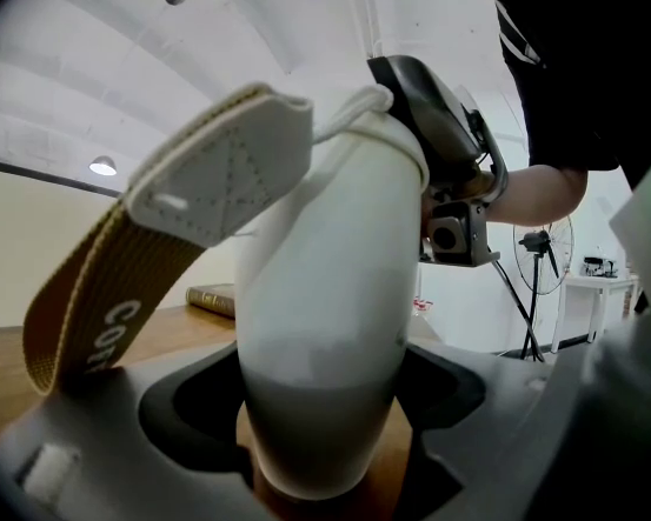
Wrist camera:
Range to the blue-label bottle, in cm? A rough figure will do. not in frame
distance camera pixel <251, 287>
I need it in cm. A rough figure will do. 7
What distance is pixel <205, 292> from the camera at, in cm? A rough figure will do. 41
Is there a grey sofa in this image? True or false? false
